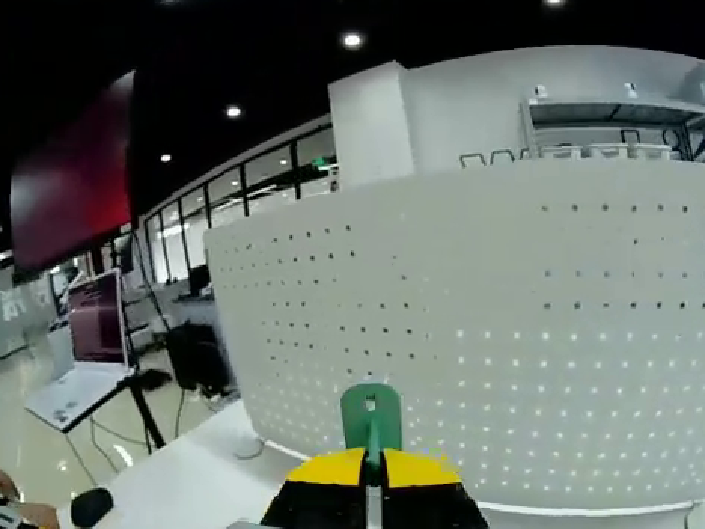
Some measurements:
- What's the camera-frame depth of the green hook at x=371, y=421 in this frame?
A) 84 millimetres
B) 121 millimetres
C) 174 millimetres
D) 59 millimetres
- B) 121 millimetres
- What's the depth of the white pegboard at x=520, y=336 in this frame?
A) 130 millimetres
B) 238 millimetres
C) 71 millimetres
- B) 238 millimetres
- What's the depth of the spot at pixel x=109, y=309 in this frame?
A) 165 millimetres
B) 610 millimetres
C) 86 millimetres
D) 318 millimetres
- B) 610 millimetres
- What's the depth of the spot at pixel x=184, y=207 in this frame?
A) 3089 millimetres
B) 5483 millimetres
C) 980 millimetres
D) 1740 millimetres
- B) 5483 millimetres
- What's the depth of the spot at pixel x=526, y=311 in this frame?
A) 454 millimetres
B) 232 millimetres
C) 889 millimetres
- B) 232 millimetres
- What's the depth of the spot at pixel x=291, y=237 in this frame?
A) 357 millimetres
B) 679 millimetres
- A) 357 millimetres
